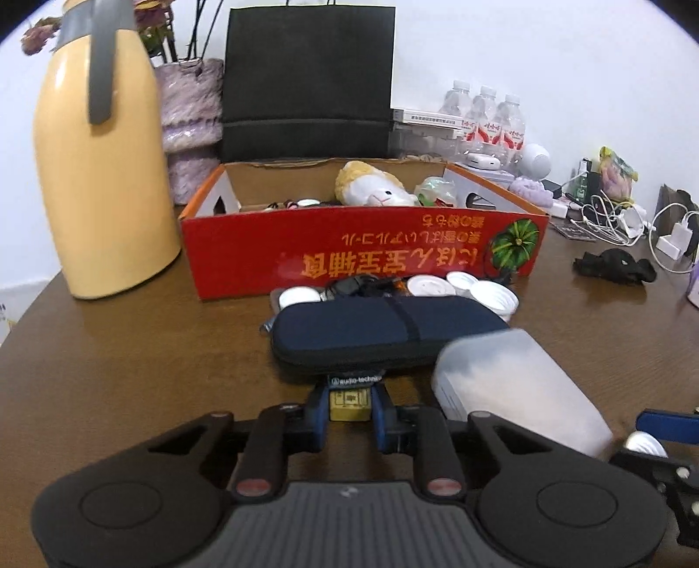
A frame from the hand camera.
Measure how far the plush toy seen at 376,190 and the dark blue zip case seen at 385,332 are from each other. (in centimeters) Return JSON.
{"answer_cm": 21.0}
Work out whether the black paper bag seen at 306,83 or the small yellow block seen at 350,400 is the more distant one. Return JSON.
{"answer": "black paper bag"}
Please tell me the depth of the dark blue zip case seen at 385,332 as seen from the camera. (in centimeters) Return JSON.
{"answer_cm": 17.2}
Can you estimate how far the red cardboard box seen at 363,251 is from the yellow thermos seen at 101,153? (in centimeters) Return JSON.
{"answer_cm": 23.3}
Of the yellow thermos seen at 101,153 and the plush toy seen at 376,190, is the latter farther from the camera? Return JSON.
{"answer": true}
